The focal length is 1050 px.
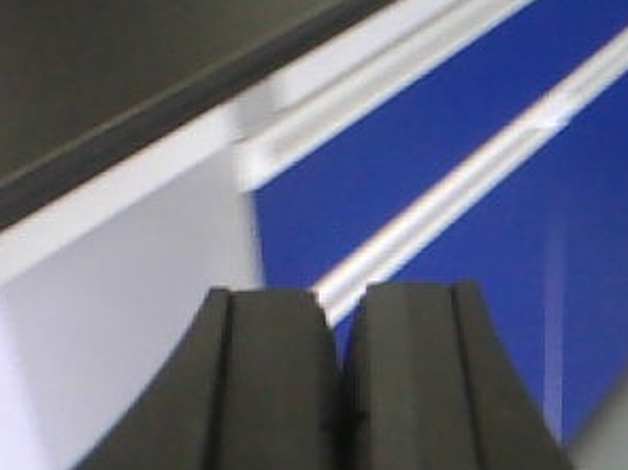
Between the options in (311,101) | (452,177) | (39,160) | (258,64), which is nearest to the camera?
(39,160)

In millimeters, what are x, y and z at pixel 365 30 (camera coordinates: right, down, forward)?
(32, -128, 645)

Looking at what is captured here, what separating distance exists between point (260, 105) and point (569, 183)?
488 millimetres

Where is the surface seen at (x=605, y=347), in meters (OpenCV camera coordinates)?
(0.341, 0.130, 1.249)

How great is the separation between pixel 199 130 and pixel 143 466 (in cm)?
47.2

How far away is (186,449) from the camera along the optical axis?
0.09 m

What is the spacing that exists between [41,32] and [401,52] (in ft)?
0.79

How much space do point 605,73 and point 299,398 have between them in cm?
95.7

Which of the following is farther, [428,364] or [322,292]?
[322,292]

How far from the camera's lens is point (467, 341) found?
0.11 meters

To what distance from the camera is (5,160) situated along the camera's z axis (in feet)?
1.58

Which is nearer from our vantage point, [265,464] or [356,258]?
[265,464]

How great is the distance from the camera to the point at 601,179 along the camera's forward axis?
1.07 metres

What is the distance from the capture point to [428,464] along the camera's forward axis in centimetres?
9.2

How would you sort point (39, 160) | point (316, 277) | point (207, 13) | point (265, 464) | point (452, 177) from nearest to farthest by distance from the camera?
point (265, 464), point (39, 160), point (207, 13), point (316, 277), point (452, 177)

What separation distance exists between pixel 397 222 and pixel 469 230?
115 mm

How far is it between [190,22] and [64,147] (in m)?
0.14

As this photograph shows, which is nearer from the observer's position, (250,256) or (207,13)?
(207,13)

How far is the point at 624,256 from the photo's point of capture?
3.940 ft

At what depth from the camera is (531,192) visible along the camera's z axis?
95.0cm

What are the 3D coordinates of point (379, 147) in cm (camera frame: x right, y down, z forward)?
(4.6, -6.1, 73.2)

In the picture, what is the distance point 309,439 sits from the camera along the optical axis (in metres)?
0.10

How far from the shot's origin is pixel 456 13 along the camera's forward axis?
0.74m
